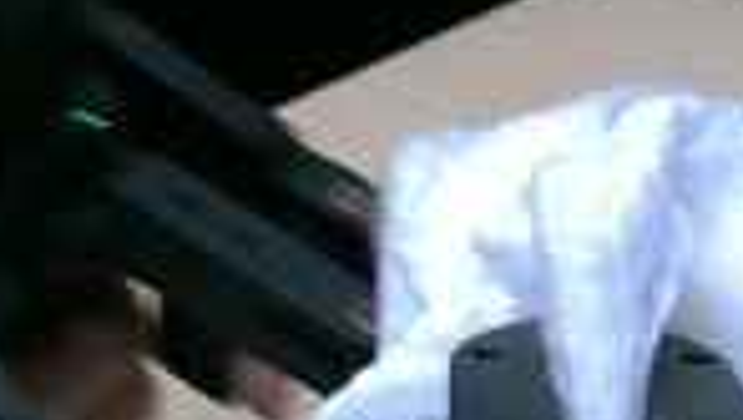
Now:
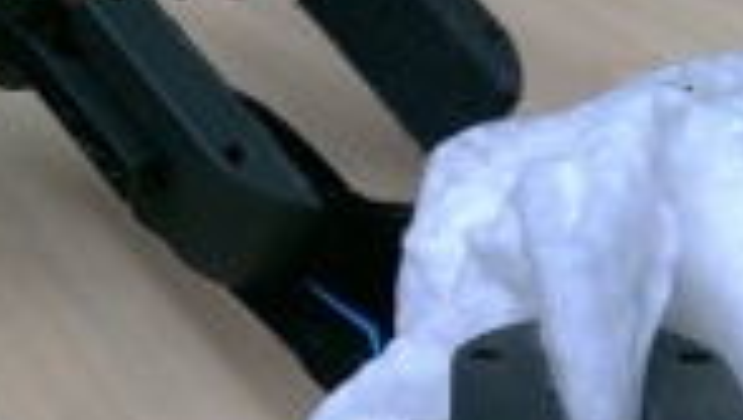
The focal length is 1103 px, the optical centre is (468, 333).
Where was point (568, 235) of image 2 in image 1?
moved
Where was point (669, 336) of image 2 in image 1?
moved
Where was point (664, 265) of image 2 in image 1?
moved
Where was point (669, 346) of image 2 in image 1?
moved
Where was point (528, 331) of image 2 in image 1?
moved
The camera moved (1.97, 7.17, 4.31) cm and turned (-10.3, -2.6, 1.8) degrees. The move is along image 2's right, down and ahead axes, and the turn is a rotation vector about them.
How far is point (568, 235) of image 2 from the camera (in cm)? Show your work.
Same point in image 1: it moved, so can't triangulate
Estimated depth ≈ 9.3 cm
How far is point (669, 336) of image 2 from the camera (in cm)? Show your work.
Same point in image 1: it moved, so can't triangulate
Estimated depth ≈ 9.9 cm
